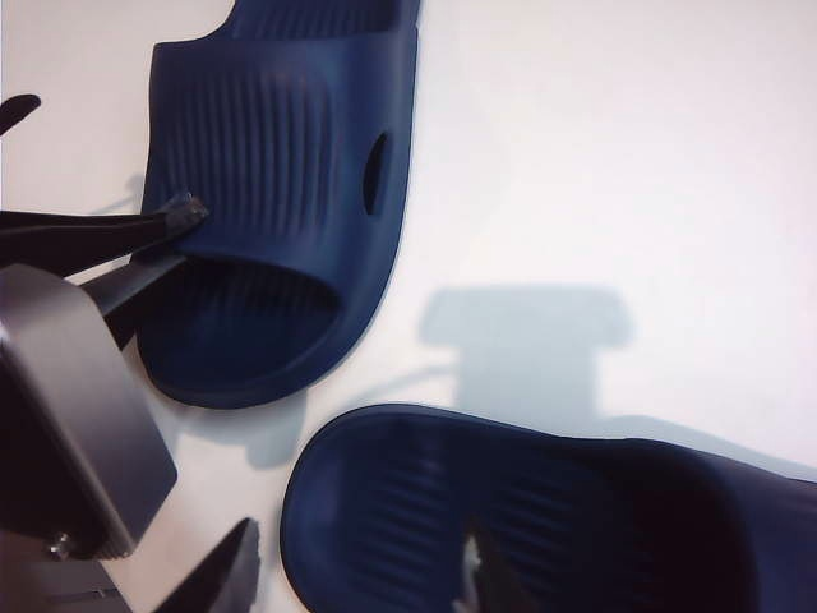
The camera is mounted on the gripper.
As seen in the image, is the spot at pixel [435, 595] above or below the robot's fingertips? Below
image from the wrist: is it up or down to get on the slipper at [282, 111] Up
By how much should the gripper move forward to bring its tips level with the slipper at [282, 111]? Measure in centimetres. Approximately 16.8 cm
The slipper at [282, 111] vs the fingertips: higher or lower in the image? Higher
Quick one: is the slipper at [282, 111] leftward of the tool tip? Yes
